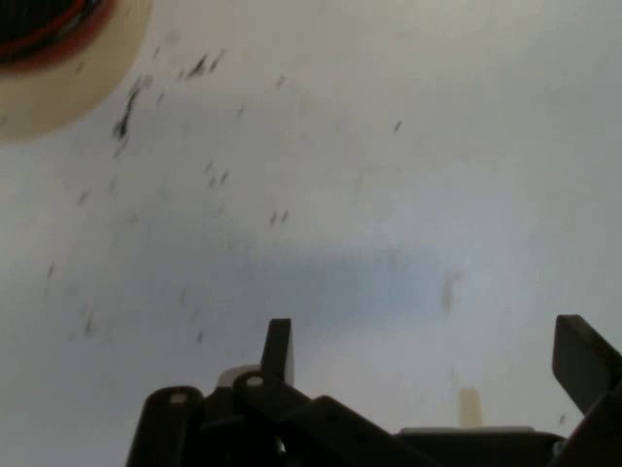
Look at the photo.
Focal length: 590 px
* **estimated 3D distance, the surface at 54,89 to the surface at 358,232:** 0.19 m
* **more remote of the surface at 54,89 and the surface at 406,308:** the surface at 54,89
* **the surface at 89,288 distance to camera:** 0.30 m
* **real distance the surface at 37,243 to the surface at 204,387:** 0.12 m
